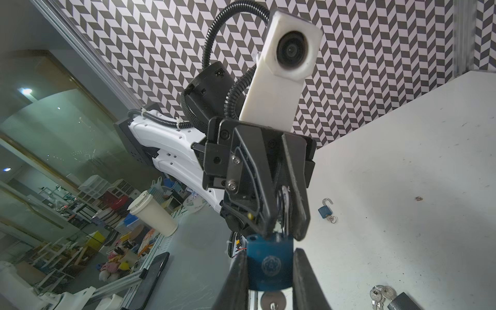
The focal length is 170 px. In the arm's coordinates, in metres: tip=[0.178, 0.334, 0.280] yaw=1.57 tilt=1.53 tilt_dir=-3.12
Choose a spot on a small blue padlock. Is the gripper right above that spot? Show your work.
Small blue padlock: at (324, 210)
Where the gripper would land: (264, 263)
Error right in the picture ≈ 0.033 m
Error up in the picture ≈ 0.250 m
Picture right, in the arm's axes = (cos(yaw), sin(yaw)) = (cos(1.57), sin(1.57)) = (0.001, 1.000)
Picture up, in the arm's axes = (-sin(yaw), cos(yaw)) = (-1.000, 0.001)
Move = error right · picture right + error up · picture up = 0.033 · (0.001, 1.000) + 0.250 · (-1.000, 0.001) = (-0.250, 0.033) m
Target = tip + move = (0.178, 0.334) + (-0.250, 0.033) = (-0.072, 0.367) m
Distance to move = √((-0.250)² + 0.033²) = 0.252 m
Lined up (within 0.02 m)? 0.252 ≥ 0.02, so no
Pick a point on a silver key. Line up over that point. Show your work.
Silver key: at (271, 299)
Where the gripper would land: (264, 263)
Error right in the picture ≈ 0.012 m
Error up in the picture ≈ -0.027 m
Picture right, in the arm's axes = (cos(yaw), sin(yaw)) = (cos(1.57), sin(1.57)) = (0.001, 1.000)
Picture up, in the arm's axes = (-sin(yaw), cos(yaw)) = (-1.000, 0.001)
Move = error right · picture right + error up · picture up = 0.012 · (0.001, 1.000) + (-0.027) · (-1.000, 0.001) = (0.027, 0.012) m
Target = tip + move = (0.178, 0.334) + (0.027, 0.012) = (0.205, 0.346) m
Distance to move = √(0.027² + 0.012²) = 0.030 m
Lined up to begin with (within 0.02 m)? 0.030 ≥ 0.02, so no
